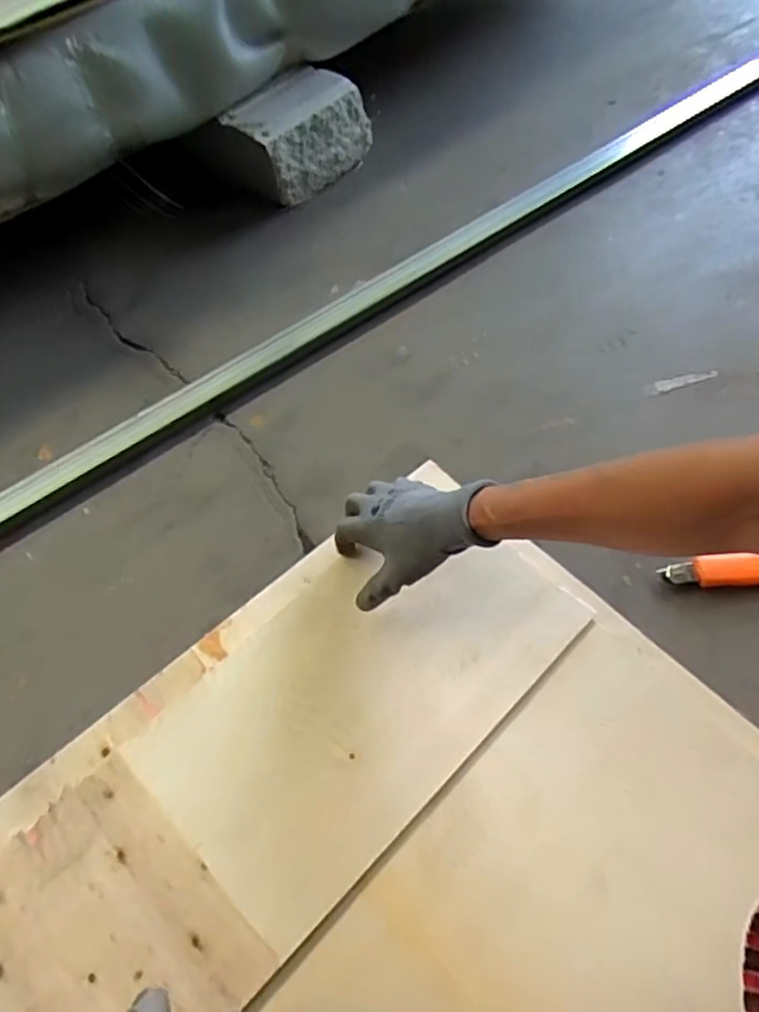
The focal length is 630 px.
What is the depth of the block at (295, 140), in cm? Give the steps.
Opposite edges: (218, 119), (372, 141)
True span ≈ 24.3 cm
Span in the image = √((372 − 218)² + (141 − 119)²) = 156 px
Depth = focal length × true span ÷ span in the image = 630 × 24.3 ÷ 156 = 98.1 cm
